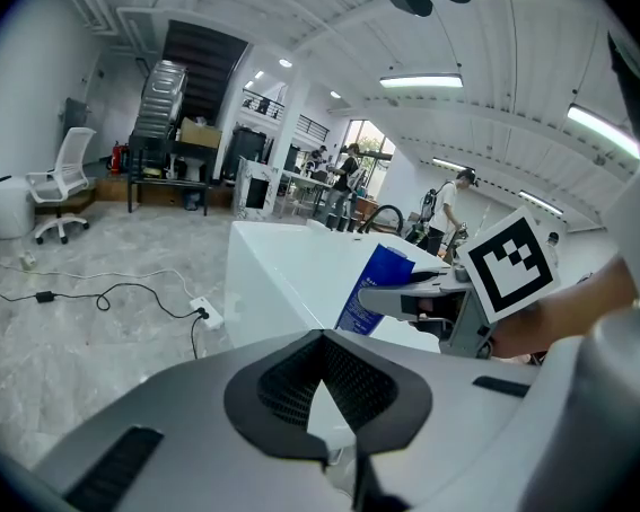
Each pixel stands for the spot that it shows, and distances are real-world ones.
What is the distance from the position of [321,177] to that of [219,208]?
2660 millimetres

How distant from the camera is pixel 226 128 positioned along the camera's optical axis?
202.9 centimetres

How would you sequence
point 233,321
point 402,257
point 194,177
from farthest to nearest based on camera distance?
point 194,177 > point 233,321 > point 402,257

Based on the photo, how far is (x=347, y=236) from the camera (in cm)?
98.9

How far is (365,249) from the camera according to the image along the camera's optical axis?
107.5 centimetres

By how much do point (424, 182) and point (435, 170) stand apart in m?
0.482

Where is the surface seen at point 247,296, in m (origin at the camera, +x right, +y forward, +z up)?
(-0.219, 0.494, -0.124)

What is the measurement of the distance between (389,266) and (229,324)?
771 millimetres

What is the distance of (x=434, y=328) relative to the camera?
0.168 meters

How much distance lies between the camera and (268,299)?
39.5 centimetres

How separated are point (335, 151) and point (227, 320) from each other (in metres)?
6.321

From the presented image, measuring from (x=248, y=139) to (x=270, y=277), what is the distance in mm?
2924

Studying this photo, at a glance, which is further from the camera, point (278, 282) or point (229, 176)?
point (229, 176)

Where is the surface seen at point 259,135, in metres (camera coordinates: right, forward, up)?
(-1.014, 2.368, 1.983)

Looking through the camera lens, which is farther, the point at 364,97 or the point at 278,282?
the point at 364,97

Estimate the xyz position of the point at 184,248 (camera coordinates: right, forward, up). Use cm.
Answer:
(-115.2, 123.6, 5.0)

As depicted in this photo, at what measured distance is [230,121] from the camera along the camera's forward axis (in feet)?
6.608

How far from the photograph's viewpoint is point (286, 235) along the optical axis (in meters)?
0.698

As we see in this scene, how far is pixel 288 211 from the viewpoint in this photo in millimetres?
3355

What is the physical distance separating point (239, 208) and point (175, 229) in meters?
0.922

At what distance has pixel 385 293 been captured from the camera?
18.3 centimetres

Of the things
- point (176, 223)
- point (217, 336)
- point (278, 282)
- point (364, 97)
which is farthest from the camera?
point (364, 97)

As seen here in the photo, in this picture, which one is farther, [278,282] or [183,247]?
[183,247]
